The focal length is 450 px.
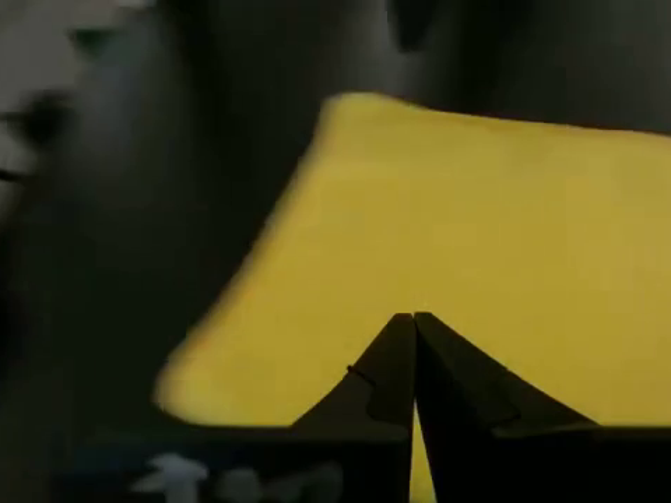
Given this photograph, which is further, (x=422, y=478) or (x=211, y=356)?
(x=211, y=356)

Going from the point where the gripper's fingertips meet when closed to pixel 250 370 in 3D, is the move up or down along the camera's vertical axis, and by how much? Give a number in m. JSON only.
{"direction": "down", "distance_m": 0.024}

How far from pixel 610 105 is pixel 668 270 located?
0.12 m

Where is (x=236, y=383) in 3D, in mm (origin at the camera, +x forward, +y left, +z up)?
(162, 34, -46)

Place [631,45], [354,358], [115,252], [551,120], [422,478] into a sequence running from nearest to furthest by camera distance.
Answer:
[422,478] → [354,358] → [115,252] → [551,120] → [631,45]

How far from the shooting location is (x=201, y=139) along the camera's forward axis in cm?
26.2

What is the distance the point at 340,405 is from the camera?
0.06 metres

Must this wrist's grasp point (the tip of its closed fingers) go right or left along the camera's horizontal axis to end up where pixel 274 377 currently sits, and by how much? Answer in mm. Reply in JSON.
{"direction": "left", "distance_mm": 40}

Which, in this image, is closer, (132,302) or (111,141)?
(132,302)

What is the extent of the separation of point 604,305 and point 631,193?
7.1 centimetres

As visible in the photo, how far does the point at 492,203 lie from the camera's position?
0.698 feet

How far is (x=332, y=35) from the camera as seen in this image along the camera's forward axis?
33.1 centimetres

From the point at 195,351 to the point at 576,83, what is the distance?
26.8 centimetres

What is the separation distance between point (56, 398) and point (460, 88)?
25.9 cm

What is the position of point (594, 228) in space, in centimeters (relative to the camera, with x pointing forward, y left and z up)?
(19.8, -11.8, 1.0)

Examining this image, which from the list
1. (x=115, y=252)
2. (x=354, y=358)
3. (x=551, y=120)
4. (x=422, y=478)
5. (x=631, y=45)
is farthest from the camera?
(x=631, y=45)

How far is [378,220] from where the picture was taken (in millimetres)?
212

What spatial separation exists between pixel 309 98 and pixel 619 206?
0.18 meters

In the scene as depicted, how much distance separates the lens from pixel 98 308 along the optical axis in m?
0.19

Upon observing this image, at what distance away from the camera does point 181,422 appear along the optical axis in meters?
0.16

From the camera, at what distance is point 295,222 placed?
215mm

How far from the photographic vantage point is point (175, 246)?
212 millimetres

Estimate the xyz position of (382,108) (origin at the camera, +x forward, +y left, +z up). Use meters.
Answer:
(0.269, -0.028, 0.085)

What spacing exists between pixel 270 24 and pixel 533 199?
246 mm

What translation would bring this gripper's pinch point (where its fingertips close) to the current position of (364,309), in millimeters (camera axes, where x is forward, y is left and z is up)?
(74, 7, -4)

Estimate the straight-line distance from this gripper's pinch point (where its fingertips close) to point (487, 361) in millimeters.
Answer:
33

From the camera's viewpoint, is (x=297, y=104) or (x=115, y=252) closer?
(x=115, y=252)
